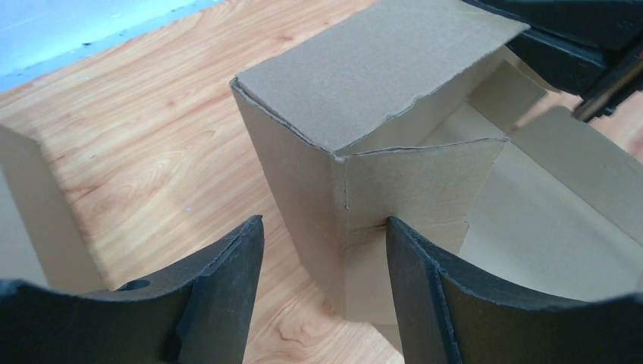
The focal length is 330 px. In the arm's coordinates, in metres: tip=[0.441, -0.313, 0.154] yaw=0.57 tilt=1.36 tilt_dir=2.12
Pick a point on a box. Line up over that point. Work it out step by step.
Box: pixel (45, 258)
Going straight down, the gripper lands at: (324, 223)
Offset right in the image ≈ -0.168 m
Offset up in the image ≈ -0.003 m
Image right, in the arm's axes = (cos(yaw), sin(yaw)) = (cos(0.57), sin(0.57)) = (0.842, 0.540)
Image up, in the arm's axes = (-sin(yaw), cos(yaw)) = (-0.540, 0.842)
Move = offset right · image right + offset up · image up = -0.168 · (0.842, 0.540) + (-0.003) · (-0.540, 0.842) = (-0.140, -0.093) m
New position = tip + move = (0.441, -0.313) + (-0.140, -0.093) = (0.301, -0.406) m
Length of the move = √((-0.140)² + (-0.093)²) = 0.168 m
Lined up already (within 0.02 m)? 0.168 ≥ 0.02, so no
